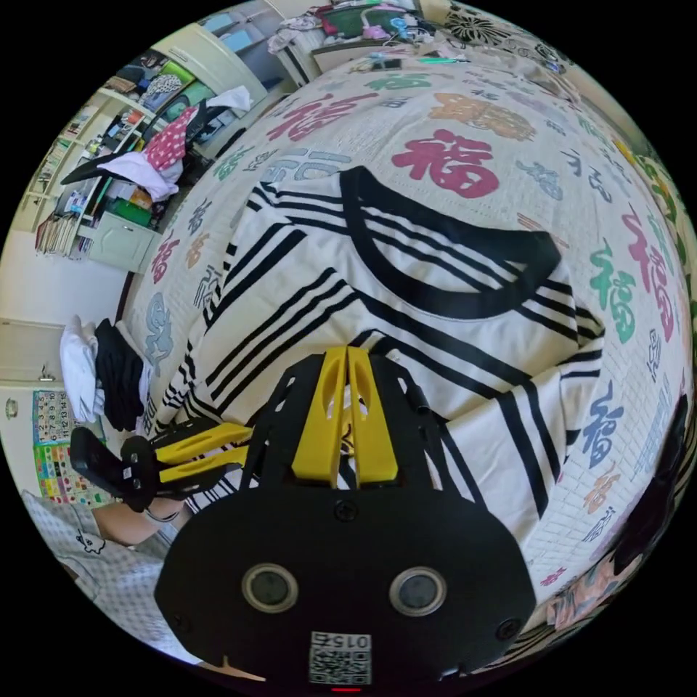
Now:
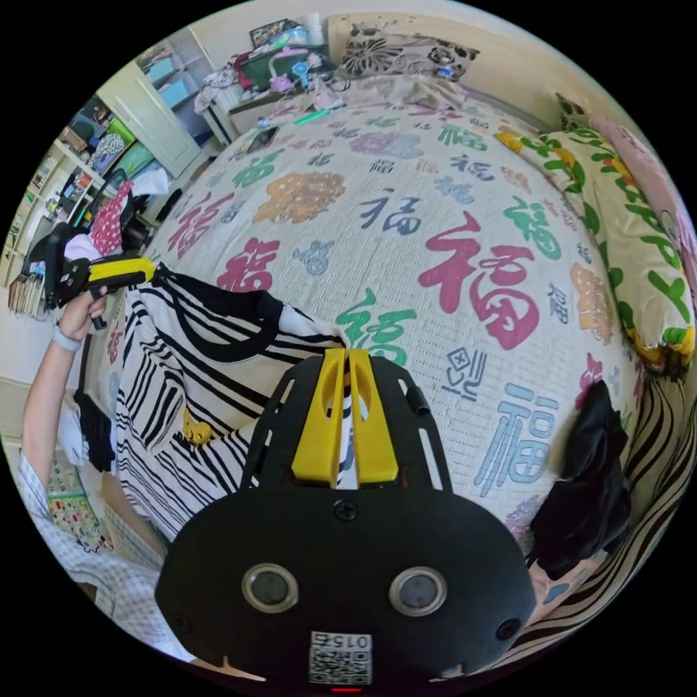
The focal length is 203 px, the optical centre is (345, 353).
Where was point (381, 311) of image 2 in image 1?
[618, 267]
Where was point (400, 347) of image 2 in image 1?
[632, 312]
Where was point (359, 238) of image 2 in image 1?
[577, 183]
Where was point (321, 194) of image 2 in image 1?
[515, 124]
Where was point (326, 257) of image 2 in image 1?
[557, 185]
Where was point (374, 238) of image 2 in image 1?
[589, 190]
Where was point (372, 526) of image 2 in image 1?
on the gripper
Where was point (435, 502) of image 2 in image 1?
on the gripper
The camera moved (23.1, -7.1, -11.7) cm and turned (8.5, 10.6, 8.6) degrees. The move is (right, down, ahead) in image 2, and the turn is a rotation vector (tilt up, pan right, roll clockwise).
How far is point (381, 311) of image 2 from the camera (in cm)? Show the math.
Same point in image 1: (618, 267)
Lens distortion: too large to triangulate
Depth: about 26.9 cm
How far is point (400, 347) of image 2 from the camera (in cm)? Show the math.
Same point in image 1: (632, 312)
Lens distortion: too large to triangulate
Depth: about 25.8 cm
